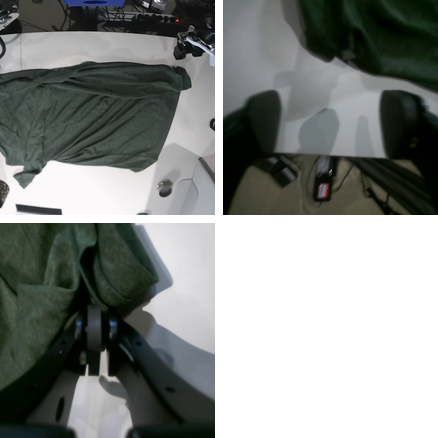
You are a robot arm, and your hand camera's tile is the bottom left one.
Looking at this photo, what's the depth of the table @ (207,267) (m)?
about 0.082 m
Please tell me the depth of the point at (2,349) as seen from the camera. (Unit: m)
about 0.172 m
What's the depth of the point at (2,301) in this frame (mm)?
about 157 mm
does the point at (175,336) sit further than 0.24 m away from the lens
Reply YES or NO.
NO
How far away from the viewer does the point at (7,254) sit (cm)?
about 13.6 cm
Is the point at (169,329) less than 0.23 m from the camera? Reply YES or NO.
YES
